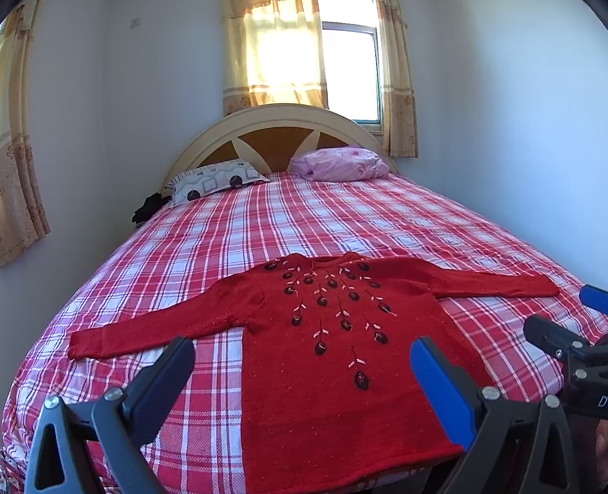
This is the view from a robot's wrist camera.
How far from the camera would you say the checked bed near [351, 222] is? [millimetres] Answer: The camera is 889 millimetres from the checked bed near [351, 222].
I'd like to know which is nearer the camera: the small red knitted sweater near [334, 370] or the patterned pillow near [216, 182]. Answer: The small red knitted sweater, by the look of it.
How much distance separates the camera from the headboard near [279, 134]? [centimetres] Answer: That's 179.4 centimetres.
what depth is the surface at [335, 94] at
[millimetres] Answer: It's 1823 millimetres away.
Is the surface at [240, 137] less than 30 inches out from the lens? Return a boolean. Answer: False
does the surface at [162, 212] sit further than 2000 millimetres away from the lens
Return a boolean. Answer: False
